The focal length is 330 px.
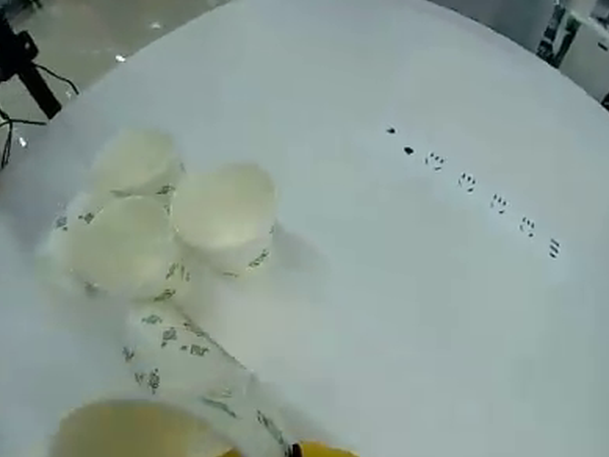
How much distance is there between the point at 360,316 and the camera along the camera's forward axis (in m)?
0.258

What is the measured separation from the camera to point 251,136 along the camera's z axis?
0.359 meters

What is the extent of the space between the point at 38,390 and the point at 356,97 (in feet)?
1.611

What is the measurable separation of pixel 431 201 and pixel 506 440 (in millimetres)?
241

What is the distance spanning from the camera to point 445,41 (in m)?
0.522

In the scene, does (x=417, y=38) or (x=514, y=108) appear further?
(x=417, y=38)

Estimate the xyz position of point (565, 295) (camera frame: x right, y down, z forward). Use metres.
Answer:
(0.286, 0.057, 0.271)

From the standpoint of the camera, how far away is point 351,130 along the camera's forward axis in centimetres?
36.7

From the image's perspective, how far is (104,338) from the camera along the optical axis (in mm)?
242

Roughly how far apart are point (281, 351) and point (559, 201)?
15.34 inches

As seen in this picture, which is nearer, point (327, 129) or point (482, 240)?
point (482, 240)

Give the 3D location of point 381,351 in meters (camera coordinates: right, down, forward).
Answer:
(0.062, 0.096, 0.244)

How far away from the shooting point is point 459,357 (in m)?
0.241

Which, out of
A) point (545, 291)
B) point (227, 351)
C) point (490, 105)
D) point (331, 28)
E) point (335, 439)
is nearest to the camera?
point (335, 439)

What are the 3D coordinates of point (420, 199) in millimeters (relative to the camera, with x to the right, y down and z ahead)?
(117, -32, 320)

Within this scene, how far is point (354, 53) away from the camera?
1.521 ft

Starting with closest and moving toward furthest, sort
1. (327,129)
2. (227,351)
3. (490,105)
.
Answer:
(227,351)
(327,129)
(490,105)

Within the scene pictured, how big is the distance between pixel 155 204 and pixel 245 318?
116 millimetres

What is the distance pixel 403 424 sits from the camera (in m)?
0.214

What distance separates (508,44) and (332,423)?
822 millimetres

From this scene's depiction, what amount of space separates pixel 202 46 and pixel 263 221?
0.445 meters

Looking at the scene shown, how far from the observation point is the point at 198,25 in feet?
1.761
